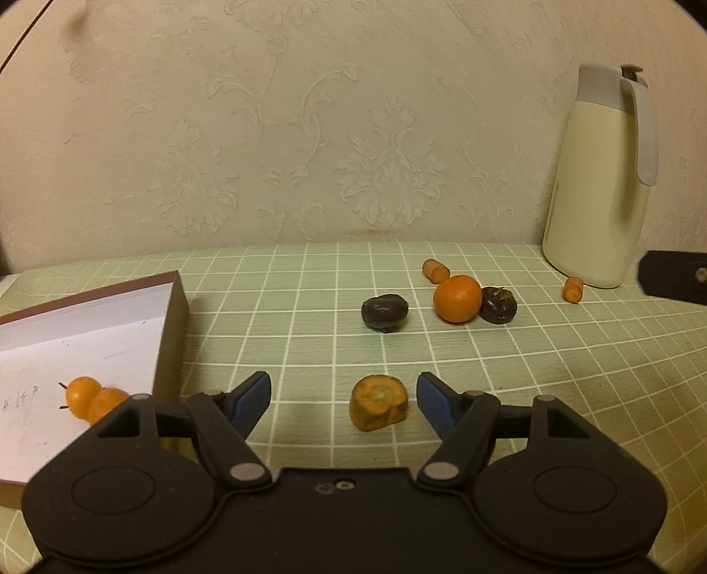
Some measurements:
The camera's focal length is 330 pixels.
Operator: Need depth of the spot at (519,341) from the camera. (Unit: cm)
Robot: 24.4cm
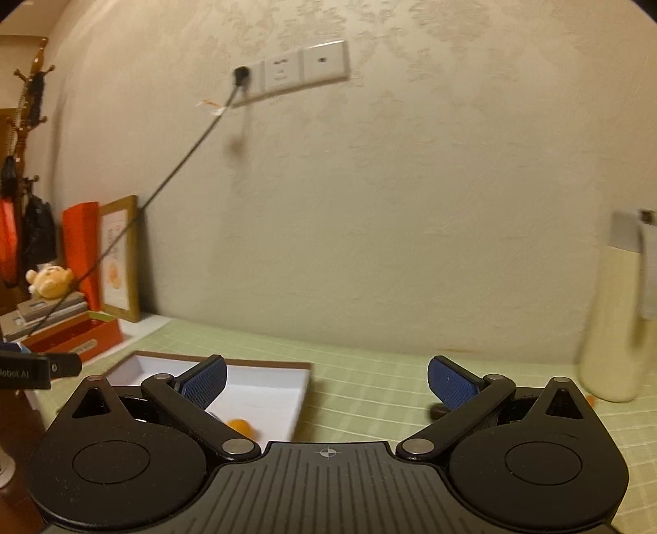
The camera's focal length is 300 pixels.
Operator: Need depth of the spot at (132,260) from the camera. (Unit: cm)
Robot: 69.4cm
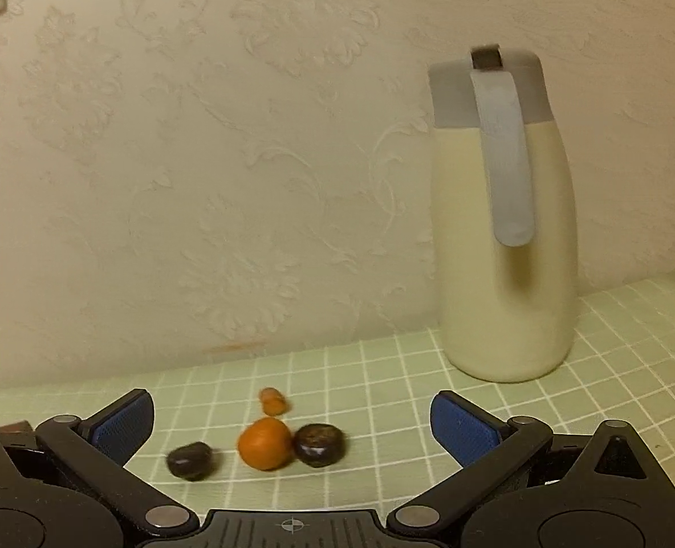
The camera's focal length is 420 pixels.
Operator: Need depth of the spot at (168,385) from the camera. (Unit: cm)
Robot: 42.3cm
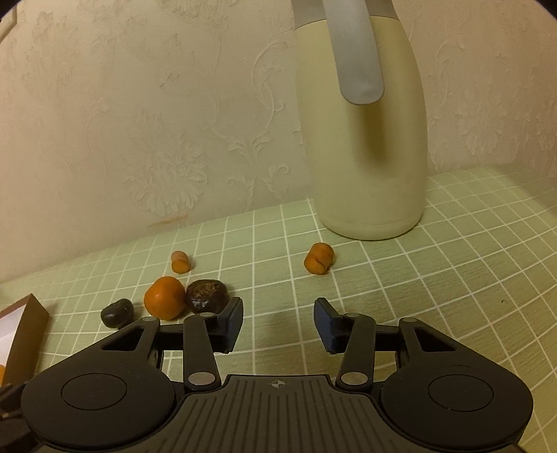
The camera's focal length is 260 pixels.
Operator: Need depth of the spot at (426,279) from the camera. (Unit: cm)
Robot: 19.8cm
